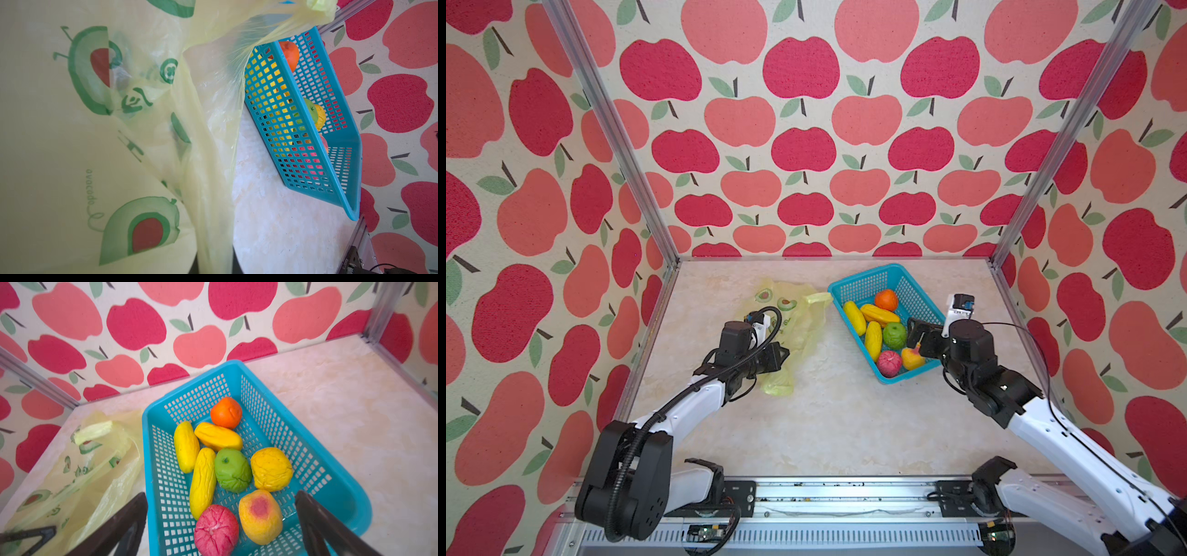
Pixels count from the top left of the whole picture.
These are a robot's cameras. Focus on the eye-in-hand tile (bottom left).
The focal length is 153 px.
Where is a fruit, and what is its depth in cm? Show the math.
Location: (233, 471)
Opposite edges: (215, 477), (248, 464)
Apparent size = sqrt((248 - 215)^2 + (477 - 464)^2) = 35 px
Real size: about 6.3 cm
Distance = focal length * real size / apparent size = 153 * 6.3 / 35 = 27.5 cm
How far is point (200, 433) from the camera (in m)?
0.354
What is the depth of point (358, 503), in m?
0.170
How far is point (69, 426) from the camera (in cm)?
62.6
